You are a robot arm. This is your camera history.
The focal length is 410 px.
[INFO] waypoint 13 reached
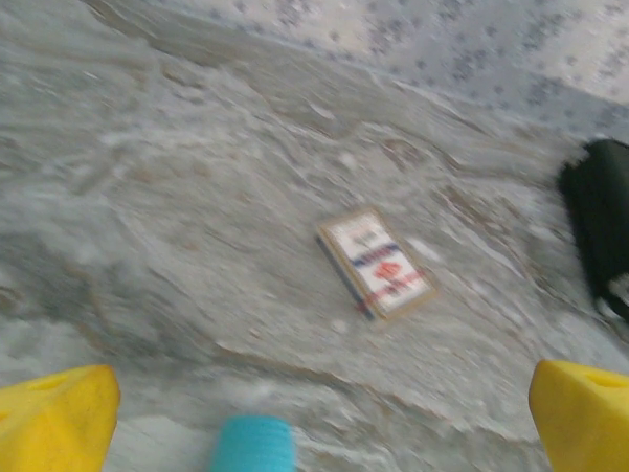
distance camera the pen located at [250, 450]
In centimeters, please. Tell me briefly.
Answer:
Roughly 19.5 centimetres from the viewpoint.
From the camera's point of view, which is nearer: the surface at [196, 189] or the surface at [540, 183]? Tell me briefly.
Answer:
I'd say the surface at [196, 189].
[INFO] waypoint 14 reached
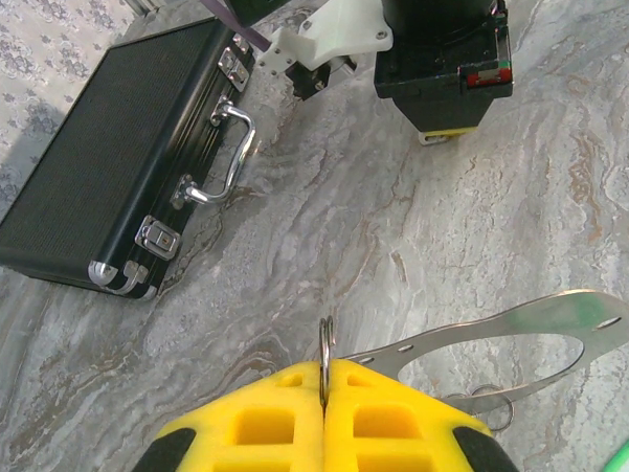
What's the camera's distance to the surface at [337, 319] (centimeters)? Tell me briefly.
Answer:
About 28.0 centimetres.
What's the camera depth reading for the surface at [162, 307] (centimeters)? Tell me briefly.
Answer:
Looks like 35.9 centimetres.
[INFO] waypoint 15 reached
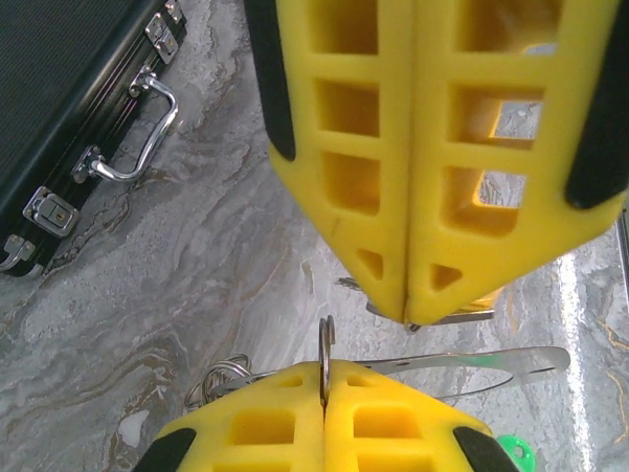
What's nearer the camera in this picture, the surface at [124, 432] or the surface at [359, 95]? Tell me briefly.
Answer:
The closer one is the surface at [359, 95].
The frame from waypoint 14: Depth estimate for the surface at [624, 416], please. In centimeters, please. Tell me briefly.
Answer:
Around 19.3 centimetres.
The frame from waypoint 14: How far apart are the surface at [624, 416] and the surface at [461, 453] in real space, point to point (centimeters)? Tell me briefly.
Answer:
Close to 19.3 centimetres.
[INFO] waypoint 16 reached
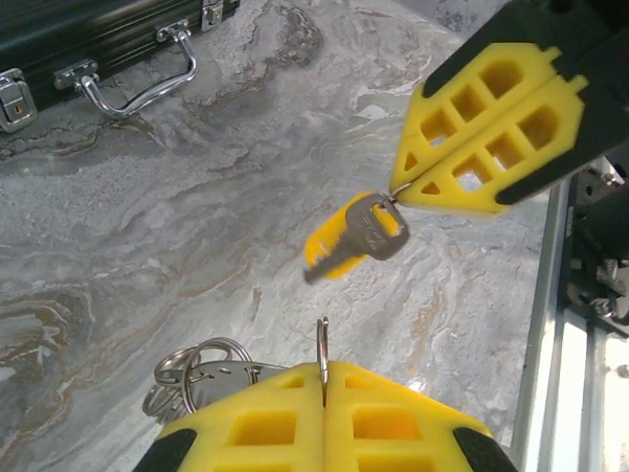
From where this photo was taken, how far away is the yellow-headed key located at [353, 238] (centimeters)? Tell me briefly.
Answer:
Estimated at 16.1 centimetres.
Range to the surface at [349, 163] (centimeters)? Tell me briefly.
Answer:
Somewhere near 36.4 centimetres.
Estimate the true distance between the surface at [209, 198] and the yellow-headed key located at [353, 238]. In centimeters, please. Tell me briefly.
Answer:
Somewhere around 17.5 centimetres.
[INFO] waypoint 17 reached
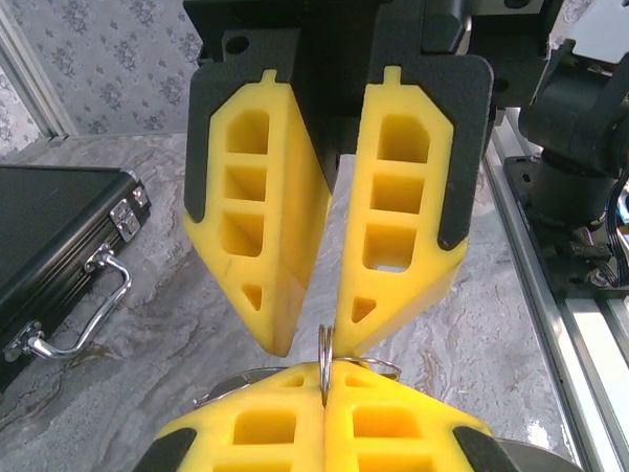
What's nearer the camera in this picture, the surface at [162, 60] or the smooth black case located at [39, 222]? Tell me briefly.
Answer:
Closer: the smooth black case located at [39, 222]
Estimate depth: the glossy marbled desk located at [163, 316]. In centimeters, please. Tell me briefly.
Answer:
Looks like 36.2 centimetres.
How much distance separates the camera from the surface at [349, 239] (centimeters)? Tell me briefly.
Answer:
The surface at [349, 239] sits about 9.0 centimetres away.
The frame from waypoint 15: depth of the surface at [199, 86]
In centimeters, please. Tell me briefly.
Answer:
Maybe 39.6 centimetres.
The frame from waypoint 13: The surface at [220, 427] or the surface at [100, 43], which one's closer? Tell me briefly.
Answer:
It's the surface at [220, 427].
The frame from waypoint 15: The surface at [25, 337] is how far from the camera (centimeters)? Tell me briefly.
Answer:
It's 30.8 centimetres away.
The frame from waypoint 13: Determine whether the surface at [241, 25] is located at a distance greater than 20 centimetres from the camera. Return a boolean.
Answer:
true
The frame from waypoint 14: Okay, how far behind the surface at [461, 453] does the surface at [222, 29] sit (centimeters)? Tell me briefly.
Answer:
35.6 centimetres farther.
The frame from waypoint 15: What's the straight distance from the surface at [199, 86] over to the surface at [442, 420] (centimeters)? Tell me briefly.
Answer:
39.7 centimetres or so.
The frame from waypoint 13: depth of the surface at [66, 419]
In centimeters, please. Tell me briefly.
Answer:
The depth is 7.8 centimetres.
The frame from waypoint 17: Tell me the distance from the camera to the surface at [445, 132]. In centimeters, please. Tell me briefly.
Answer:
Depth: 8.5 centimetres.
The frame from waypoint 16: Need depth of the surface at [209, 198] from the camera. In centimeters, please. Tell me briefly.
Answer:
The depth is 30.6 centimetres.
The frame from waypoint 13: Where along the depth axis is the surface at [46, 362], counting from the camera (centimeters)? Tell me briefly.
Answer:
Approximately 22.8 centimetres.
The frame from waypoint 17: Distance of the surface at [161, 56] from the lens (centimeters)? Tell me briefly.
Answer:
It's about 65.4 centimetres away.
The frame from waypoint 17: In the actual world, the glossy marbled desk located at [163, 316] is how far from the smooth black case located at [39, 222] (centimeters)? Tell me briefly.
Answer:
Close to 15.2 centimetres.
